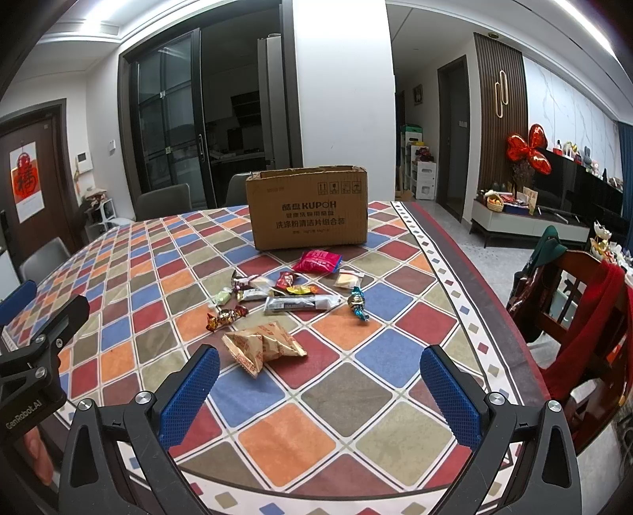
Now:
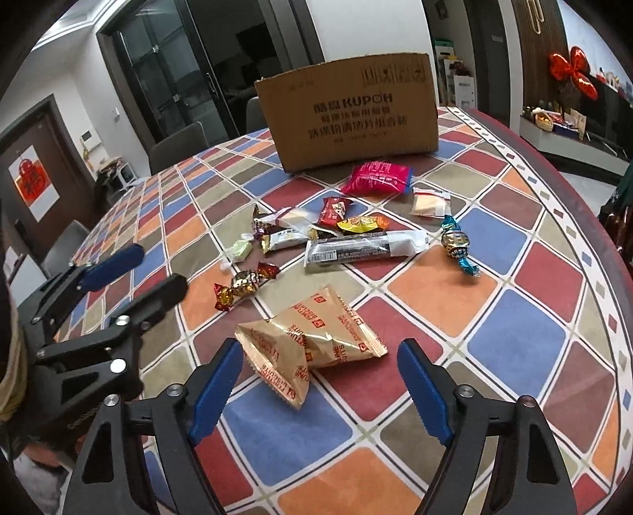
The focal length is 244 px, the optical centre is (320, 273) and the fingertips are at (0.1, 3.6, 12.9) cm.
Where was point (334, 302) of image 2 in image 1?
[279, 328]
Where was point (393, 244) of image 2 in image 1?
[317, 301]
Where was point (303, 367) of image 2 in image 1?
[260, 352]
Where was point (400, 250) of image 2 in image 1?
[321, 305]
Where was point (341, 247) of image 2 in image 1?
[287, 301]
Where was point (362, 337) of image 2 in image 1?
[293, 346]
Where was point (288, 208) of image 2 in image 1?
[256, 275]
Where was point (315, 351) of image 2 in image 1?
[267, 346]
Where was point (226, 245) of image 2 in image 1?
[211, 294]
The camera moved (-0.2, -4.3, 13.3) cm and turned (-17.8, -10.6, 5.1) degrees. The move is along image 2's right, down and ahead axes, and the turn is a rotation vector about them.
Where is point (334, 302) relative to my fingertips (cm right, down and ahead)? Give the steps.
Same point in image 1: (279, 328)
Lens distortion: small
Without the rotation = (279, 328) rotated by (17.8, 10.6, -5.1) degrees = (327, 252)
Shift in y = 252 − 302 = -50 px
Pixels from centre = 252 − 273 = -21 px
Depth = (focal length × move down − pixels from centre × move ahead) ÷ shift = (244 × (-4.3) − (-21) × 13.3) ÷ (-50) = (-1049.2 − (-279.3)) ÷ (-50) = -769.9 ÷ (-50) = 15.4 cm
Right of the camera = (x − centre x) × depth ÷ focal length = (334 − 320) × 15.4 ÷ 244 = 0.9 cm
Down from the camera = (y − centre y) × depth ÷ focal length = (302 − 273) × 15.4 ÷ 244 = 1.8 cm
Offset = (right, down, depth) − fingertips = (0.9, 1.8, 15.4) − (0.1, 3.6, 12.9) = (0.8, -1.8, 2.5) cm
Would closing now pinch that exact spot? no
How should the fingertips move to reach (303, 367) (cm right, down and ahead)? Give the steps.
Same point in image 1: (260, 352)
Lens distortion: small
Without the rotation = (260, 352) rotated by (17.8, 10.6, -5.1) degrees = (312, 275)
Shift in y = 275 − 367 = -92 px
Pixels from centre = 275 − 273 = 2 px
Depth = (focal length × move down − pixels from centre × move ahead) ÷ shift = (244 × (-4.3) − 2 × 13.3) ÷ (-92) = (-1049.2 − 26.6) ÷ (-92) = -1075.8 ÷ (-92) = 11.7 cm
Right of the camera ≈ -0.9 cm
Down from the camera ≈ 4.7 cm
Offset = (right, down, depth) − fingertips = (-0.9, 4.7, 11.7) − (0.1, 3.6, 12.9) = (-1.0, 1.1, -1.2) cm
Would closing now pinch that exact spot? yes
